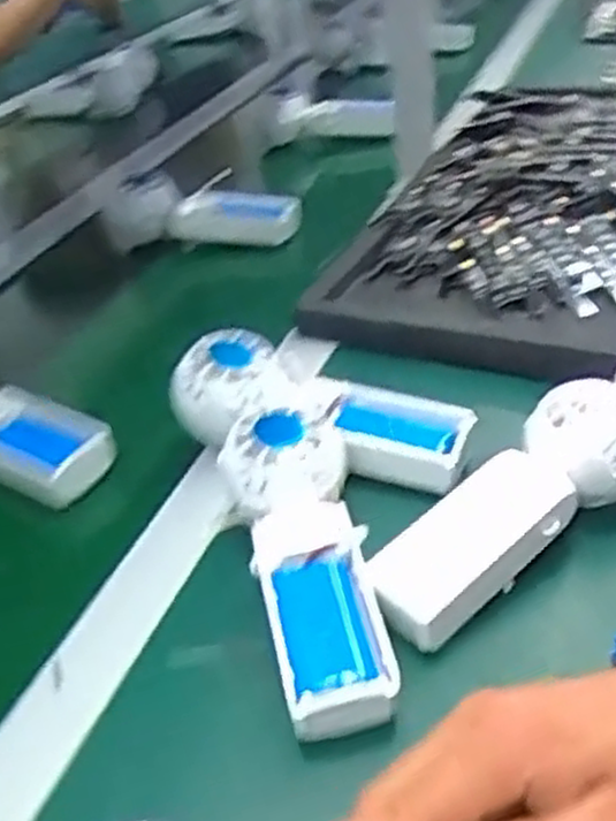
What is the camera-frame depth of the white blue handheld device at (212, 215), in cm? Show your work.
Edges: (100, 214), (302, 206)
Real size parallel to the image plane ≈ 18.6 cm
Size in the image = √((302 - 100)² + (214 - 206)²) = 202 px
Focal length ≈ 870 px
Depth = focal length × real size / size in the image = 870 × 18.6 / 202 = 80.1 cm
